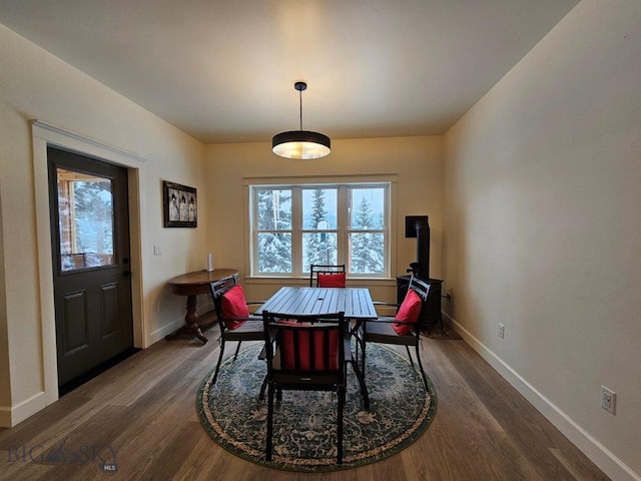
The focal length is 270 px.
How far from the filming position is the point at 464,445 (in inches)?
65.8

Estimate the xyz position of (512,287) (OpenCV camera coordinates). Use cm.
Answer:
(163, 40, 233)

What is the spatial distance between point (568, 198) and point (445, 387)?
1.68 m

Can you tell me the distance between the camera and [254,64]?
7.25 feet

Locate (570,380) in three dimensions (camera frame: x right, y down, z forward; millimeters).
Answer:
(1580, 883, 1730)

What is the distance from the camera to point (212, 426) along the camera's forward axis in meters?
1.84

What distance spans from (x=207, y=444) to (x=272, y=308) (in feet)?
3.15

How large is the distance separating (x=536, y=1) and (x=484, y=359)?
9.42 feet

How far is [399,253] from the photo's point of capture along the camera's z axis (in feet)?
13.3

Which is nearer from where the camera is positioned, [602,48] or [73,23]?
[602,48]

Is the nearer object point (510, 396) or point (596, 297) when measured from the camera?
point (596, 297)

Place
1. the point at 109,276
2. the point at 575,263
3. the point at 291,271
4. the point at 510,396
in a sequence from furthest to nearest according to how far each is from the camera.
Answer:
the point at 291,271 → the point at 109,276 → the point at 510,396 → the point at 575,263

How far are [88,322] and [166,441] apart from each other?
153cm

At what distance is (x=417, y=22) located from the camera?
1771mm

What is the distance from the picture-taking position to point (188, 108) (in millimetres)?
3016

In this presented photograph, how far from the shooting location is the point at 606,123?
1.49m

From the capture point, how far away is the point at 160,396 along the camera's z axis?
7.17 feet

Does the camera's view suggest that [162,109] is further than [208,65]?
Yes

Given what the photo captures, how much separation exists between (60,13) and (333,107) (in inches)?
86.0

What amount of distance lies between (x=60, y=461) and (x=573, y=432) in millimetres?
3056

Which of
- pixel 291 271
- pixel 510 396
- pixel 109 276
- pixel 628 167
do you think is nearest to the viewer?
pixel 628 167

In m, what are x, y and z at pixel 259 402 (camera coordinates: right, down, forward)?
(-0.46, 1.23, 2.08)

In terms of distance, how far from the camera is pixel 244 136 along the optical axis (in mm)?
3941
